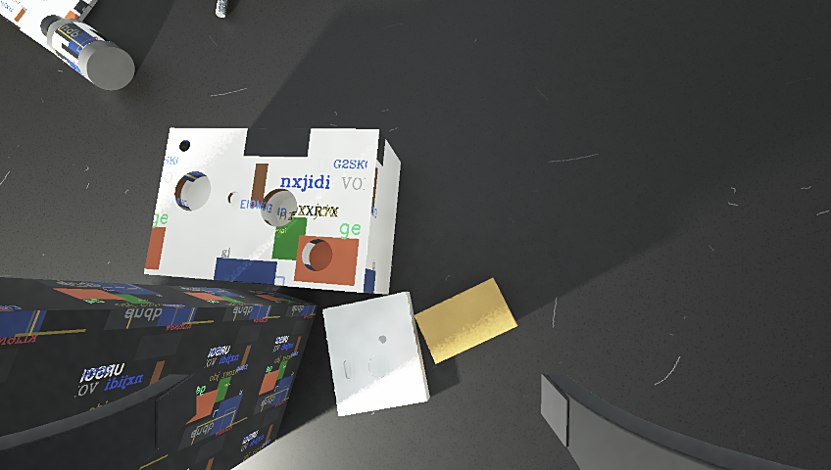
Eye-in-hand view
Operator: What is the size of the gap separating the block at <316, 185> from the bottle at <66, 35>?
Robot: 17 centimetres
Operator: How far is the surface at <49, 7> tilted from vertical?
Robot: 73 deg
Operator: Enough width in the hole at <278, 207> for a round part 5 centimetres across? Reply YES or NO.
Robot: NO
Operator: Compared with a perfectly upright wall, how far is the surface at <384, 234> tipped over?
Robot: 0 deg
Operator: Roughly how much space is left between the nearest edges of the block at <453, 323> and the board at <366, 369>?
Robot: 1 centimetre
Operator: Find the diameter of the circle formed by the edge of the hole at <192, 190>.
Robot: 3 centimetres
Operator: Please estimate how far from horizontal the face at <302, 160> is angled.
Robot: 0 deg
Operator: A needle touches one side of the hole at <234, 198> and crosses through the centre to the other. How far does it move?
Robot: 1 centimetre
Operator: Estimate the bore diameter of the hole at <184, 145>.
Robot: 1 centimetre
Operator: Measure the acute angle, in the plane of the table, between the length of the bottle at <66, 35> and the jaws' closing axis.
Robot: 36 deg
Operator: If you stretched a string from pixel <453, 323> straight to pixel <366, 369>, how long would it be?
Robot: 10 centimetres
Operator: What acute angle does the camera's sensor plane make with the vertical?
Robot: 76 deg
